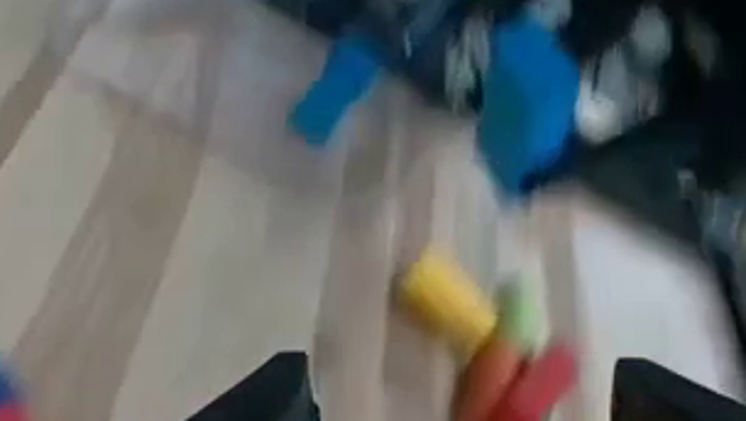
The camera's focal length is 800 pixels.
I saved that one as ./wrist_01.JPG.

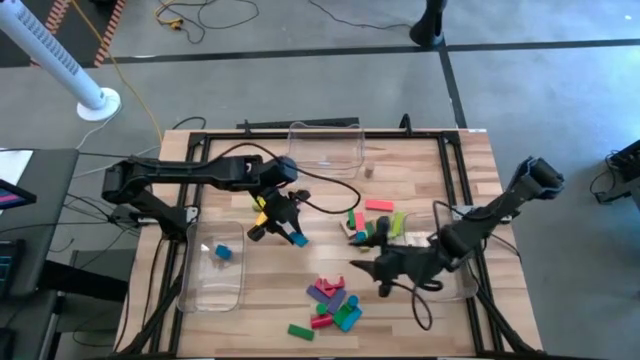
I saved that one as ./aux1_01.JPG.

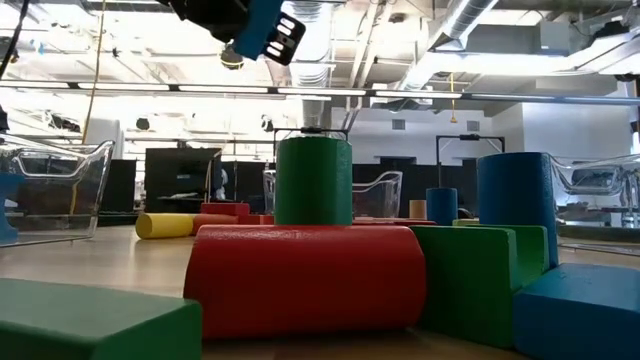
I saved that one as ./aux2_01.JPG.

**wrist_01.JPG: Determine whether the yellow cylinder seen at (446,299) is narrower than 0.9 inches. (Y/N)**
N

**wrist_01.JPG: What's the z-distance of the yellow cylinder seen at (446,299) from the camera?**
19.0 inches

